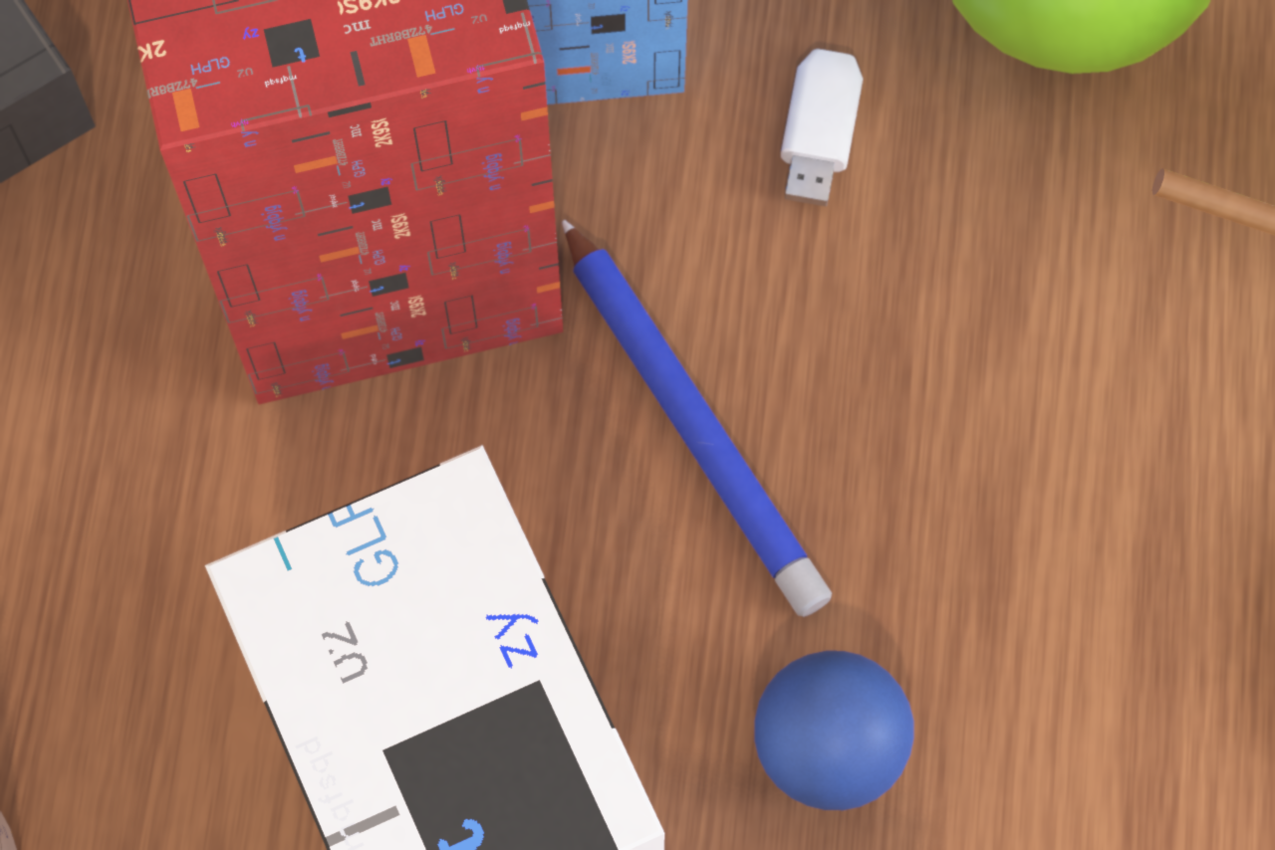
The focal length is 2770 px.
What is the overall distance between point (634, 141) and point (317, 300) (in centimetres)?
12.6

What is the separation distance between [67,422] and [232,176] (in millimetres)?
159

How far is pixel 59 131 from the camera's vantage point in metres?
0.776

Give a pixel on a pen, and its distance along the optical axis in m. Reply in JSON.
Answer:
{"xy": [697, 426], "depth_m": 0.746}

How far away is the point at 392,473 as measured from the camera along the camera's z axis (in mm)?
752

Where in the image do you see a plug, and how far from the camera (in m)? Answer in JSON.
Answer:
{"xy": [820, 123], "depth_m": 0.776}

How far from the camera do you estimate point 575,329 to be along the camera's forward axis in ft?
2.514

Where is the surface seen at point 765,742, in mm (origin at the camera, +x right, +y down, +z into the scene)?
(32, 80, 699)

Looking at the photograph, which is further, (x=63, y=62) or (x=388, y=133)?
(x=63, y=62)

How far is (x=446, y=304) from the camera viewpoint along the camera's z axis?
0.725m

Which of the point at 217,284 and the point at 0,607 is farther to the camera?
the point at 0,607

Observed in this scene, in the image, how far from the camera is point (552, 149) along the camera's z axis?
0.784 meters

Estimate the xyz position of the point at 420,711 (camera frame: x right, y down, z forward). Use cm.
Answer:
(-4.5, 6.0, 57.6)

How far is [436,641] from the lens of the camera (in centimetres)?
58.1

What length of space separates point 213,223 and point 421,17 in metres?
0.074

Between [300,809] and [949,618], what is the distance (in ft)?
0.587

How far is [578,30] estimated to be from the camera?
0.747 m

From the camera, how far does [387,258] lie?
2.256 feet

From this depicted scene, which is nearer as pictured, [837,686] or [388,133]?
[388,133]
